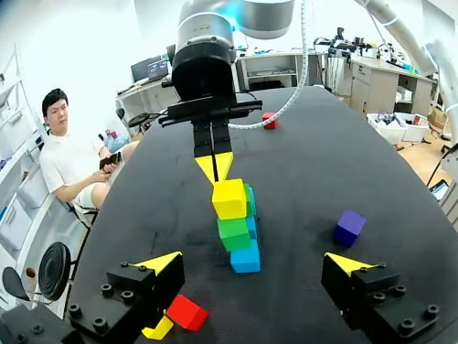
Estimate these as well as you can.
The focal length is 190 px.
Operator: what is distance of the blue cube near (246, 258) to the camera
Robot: 20 centimetres
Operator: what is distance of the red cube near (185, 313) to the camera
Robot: 16 centimetres
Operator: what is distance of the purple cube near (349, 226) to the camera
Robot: 21 centimetres
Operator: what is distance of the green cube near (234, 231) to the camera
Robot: 19 centimetres
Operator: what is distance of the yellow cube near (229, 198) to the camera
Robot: 19 centimetres
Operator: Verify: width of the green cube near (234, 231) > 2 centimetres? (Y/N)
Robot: Y
